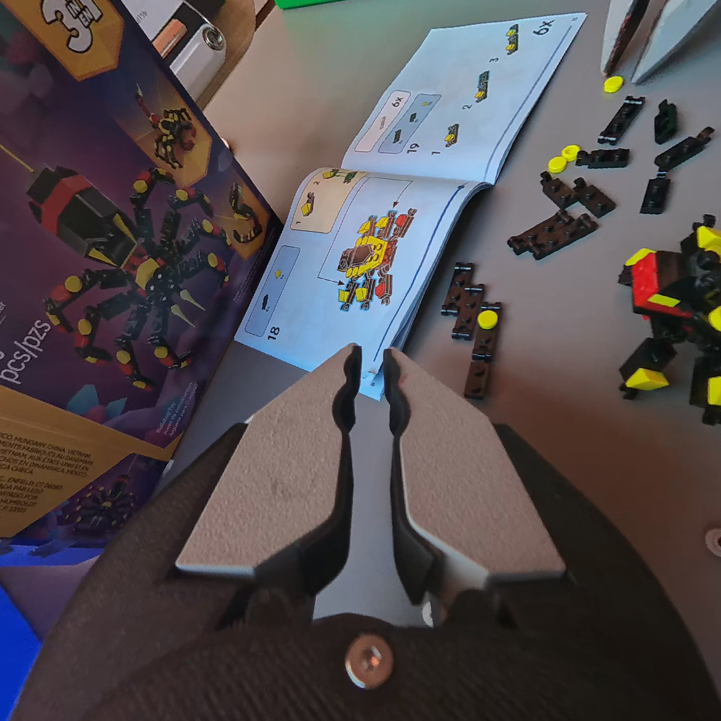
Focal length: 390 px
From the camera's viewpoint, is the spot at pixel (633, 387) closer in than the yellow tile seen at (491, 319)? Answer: Yes.
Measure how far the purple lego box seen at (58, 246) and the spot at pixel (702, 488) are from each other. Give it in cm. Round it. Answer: My estimate is 24 cm.
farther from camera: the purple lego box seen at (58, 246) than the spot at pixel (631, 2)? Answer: No.
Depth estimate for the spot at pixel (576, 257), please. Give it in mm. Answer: About 173 mm.
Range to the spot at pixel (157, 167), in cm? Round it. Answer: Approximately 18 cm.
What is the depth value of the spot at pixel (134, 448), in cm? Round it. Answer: That's 19 cm.
